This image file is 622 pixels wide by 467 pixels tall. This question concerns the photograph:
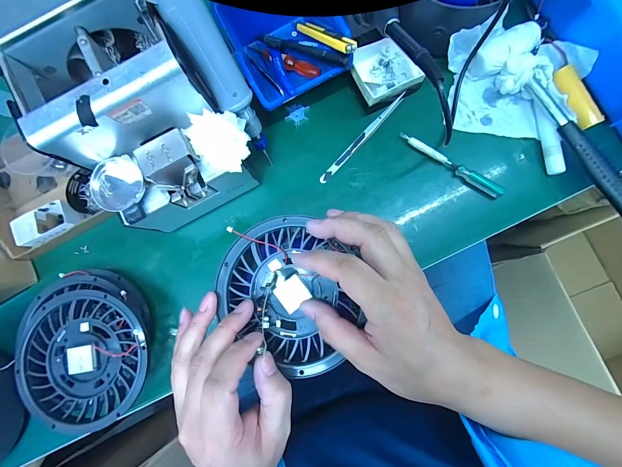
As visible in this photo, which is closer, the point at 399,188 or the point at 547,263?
the point at 399,188

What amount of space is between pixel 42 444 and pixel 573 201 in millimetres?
943

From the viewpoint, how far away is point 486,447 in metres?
0.200

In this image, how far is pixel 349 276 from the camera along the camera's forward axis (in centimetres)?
19.9

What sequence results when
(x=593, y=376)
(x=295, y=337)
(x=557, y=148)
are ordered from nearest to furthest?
(x=295, y=337)
(x=557, y=148)
(x=593, y=376)

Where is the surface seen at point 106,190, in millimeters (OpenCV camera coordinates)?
(-184, -39, 256)

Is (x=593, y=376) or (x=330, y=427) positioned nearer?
(x=330, y=427)

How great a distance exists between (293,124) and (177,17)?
0.157 meters

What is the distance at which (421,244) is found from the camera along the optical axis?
0.320 meters

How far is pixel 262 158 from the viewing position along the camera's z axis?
0.341m

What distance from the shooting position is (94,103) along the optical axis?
204mm

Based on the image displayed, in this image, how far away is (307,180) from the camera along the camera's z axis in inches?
13.35

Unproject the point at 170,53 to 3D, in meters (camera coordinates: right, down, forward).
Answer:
(-0.100, -0.129, 0.203)

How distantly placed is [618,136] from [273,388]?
440 mm

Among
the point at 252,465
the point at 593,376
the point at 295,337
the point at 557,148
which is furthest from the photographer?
the point at 593,376

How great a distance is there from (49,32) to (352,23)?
264mm

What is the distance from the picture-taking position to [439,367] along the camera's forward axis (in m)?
0.198

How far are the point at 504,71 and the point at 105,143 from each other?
0.405m

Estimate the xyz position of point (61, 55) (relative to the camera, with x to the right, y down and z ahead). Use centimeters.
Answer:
(-20.8, -14.9, 23.7)

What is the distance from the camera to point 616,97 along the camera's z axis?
0.295 meters

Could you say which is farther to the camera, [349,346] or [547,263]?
[547,263]

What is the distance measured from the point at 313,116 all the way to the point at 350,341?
25.8 centimetres

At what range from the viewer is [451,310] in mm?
409
